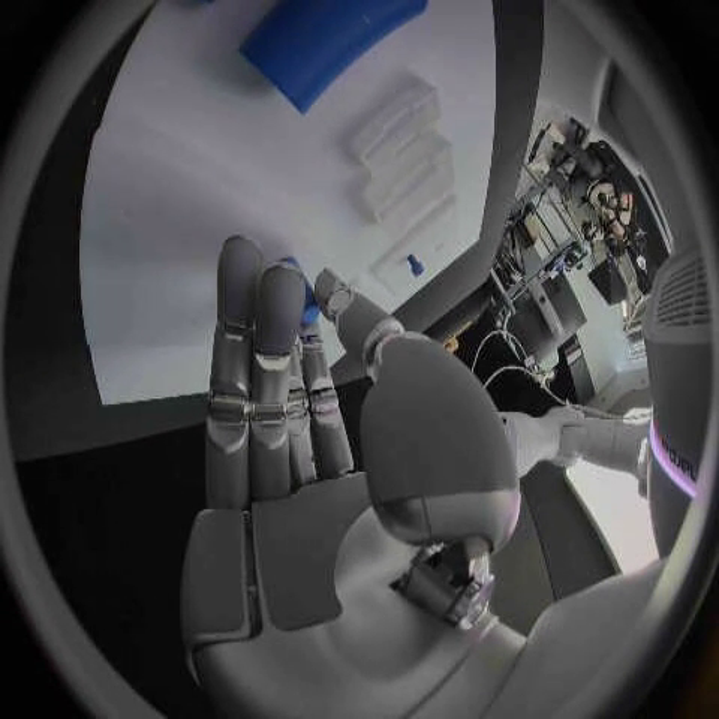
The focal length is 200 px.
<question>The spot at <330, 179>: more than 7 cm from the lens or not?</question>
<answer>Yes.</answer>
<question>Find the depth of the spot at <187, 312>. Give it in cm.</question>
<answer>11.4 cm.</answer>
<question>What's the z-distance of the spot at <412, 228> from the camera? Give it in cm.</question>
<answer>That's 18.0 cm.</answer>
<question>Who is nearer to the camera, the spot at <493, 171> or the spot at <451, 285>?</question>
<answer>The closer one is the spot at <493, 171>.</answer>
